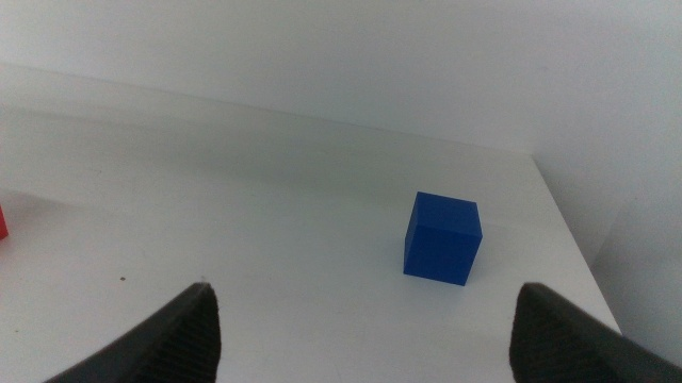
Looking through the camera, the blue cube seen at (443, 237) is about 35.8 centimeters away.
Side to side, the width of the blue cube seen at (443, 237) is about 5.3 centimeters.
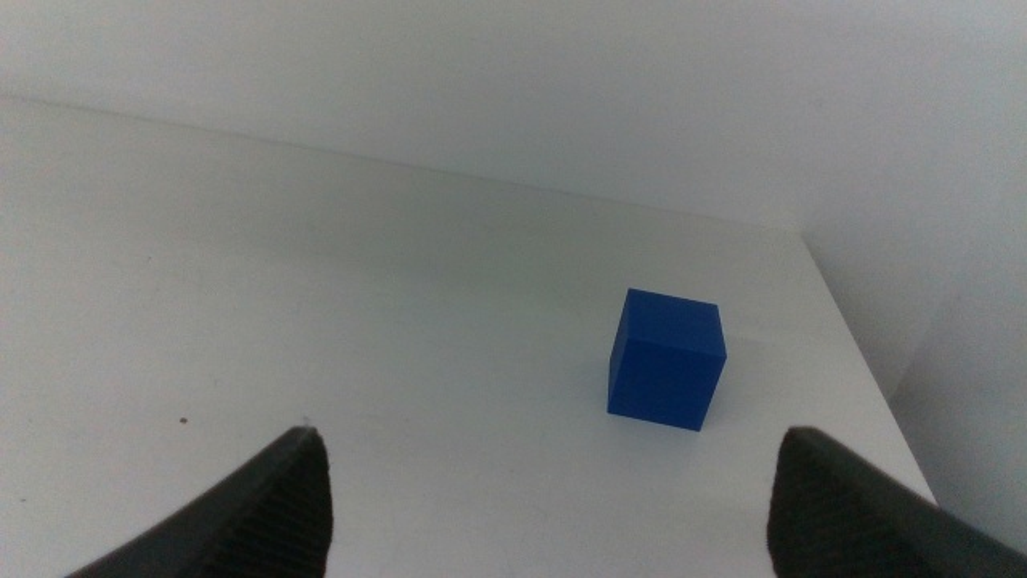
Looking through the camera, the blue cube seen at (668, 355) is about 35.7 centimeters away.
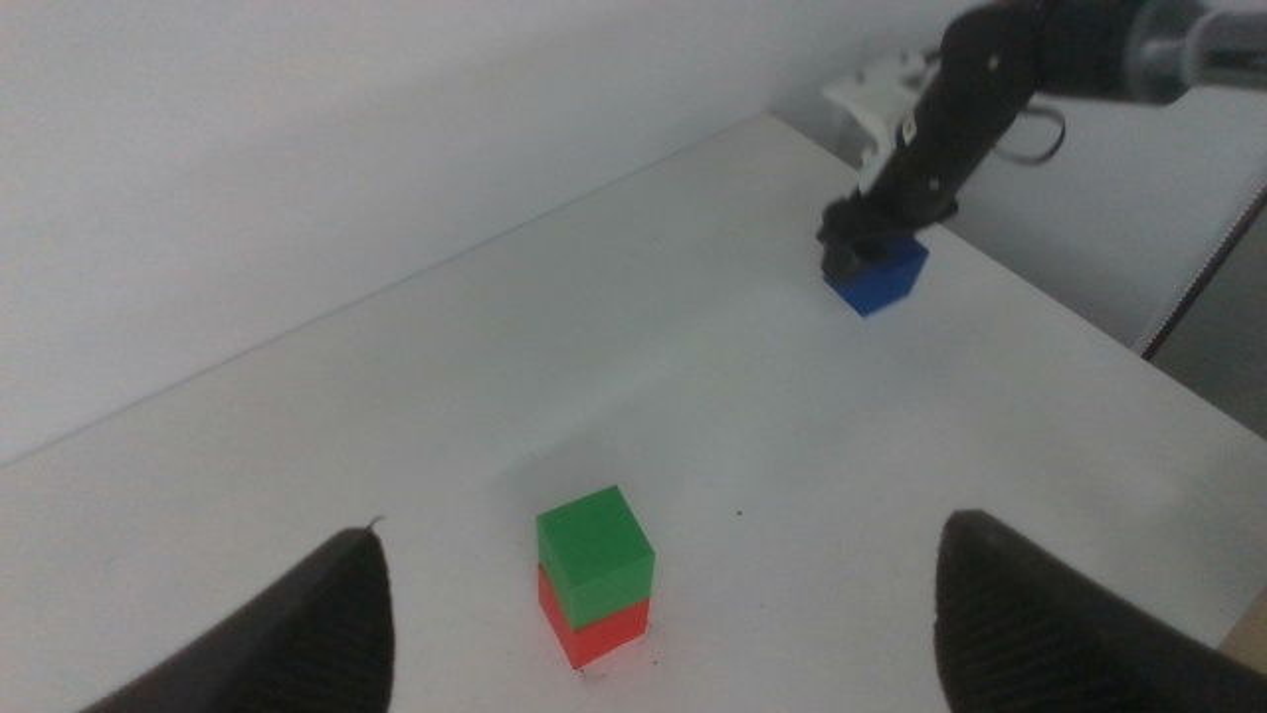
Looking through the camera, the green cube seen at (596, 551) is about 48.4 centimeters away.
